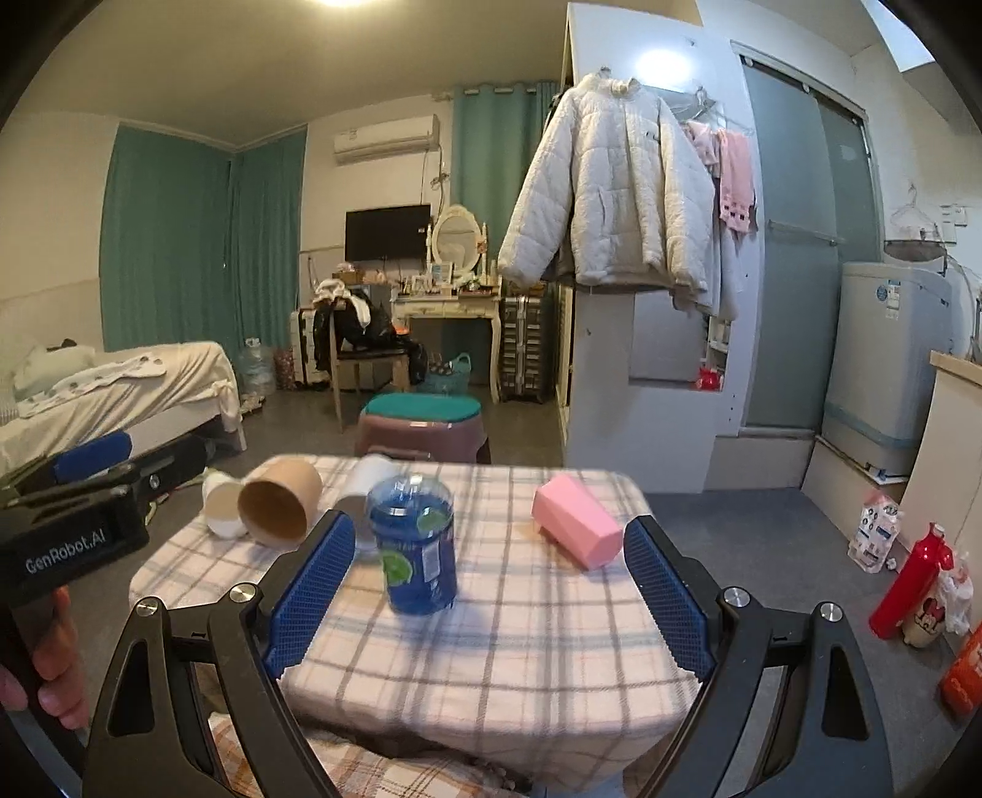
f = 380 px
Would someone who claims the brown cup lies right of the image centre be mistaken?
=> yes
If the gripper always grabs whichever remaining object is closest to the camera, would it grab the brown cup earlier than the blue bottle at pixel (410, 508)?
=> no
